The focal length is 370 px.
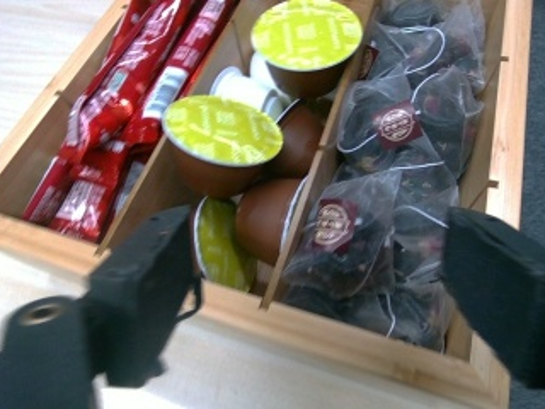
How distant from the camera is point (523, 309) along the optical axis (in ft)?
0.211

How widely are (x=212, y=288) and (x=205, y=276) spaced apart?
0.093ft

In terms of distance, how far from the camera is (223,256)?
17.6 cm

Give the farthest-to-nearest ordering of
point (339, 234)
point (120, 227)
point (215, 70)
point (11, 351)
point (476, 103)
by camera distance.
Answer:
point (215, 70) > point (476, 103) > point (120, 227) > point (339, 234) > point (11, 351)

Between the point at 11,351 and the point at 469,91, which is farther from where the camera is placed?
the point at 469,91

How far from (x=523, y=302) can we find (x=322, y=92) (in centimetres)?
14.4

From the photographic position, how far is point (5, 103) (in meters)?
0.306

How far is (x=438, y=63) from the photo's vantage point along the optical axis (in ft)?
0.629

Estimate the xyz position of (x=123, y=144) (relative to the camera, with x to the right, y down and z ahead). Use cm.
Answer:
(-7.5, -3.1, 19.0)

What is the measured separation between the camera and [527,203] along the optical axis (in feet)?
2.864

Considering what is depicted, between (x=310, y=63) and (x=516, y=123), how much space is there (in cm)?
9.2

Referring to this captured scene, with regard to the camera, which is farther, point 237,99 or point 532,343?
point 237,99

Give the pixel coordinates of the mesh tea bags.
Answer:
(402,171)

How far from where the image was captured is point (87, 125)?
17.8 centimetres

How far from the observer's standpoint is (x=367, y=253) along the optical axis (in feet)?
0.452

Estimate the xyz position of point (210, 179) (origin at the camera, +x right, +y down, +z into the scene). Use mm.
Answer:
(-27, -11, 161)

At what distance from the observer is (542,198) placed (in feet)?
2.864

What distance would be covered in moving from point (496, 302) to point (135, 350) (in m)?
0.069
